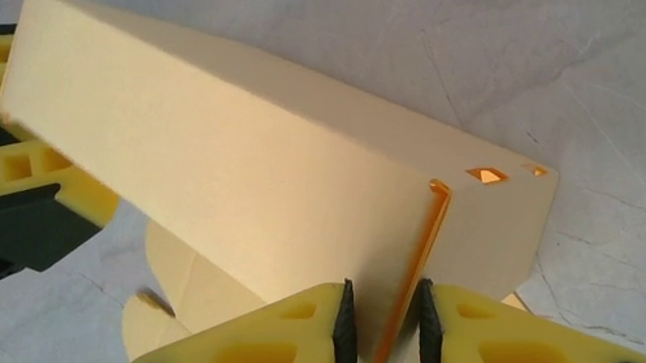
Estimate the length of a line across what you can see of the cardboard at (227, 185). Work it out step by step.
Physical span ≈ 16.5 cm
Edges: (0, 93), (501, 296)
Span in the image = √((501 − 0)² + (296 − 93)²) = 541 px
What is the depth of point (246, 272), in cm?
10.9
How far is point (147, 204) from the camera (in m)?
0.126
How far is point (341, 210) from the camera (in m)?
0.098
